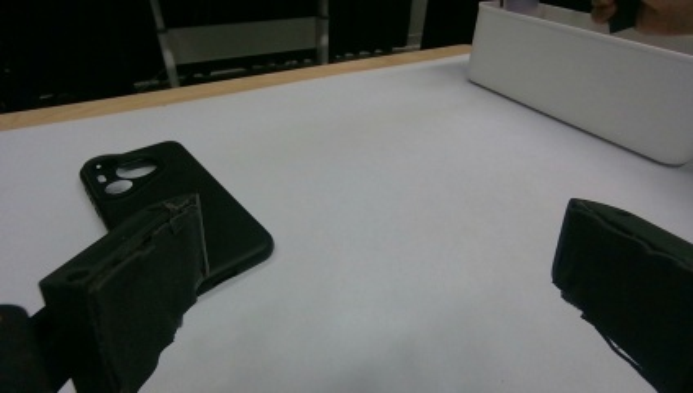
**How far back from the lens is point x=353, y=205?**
26.5 cm

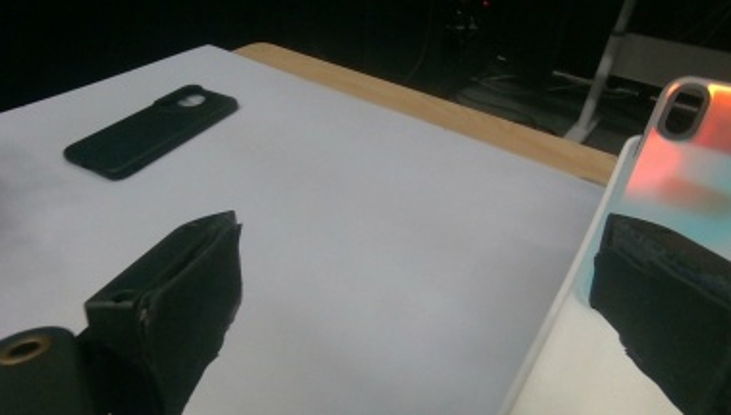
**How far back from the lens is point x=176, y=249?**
7.7 cm

